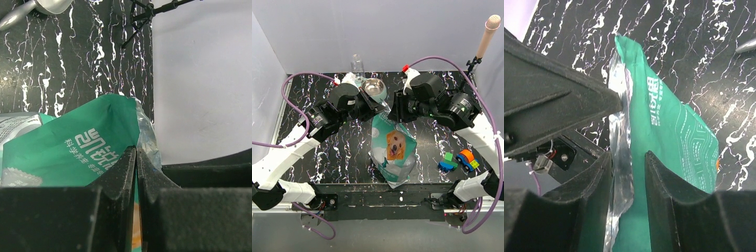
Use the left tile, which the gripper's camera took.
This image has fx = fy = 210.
Operator: So is the bag at <74, 144> left of the fingers, or right of them?
Robot: Left
Operator: How far in front of the tool tip does the bag at <74, 144> sit along the approach axis, ignoring sideways offset?
Robot: 0.014 meters
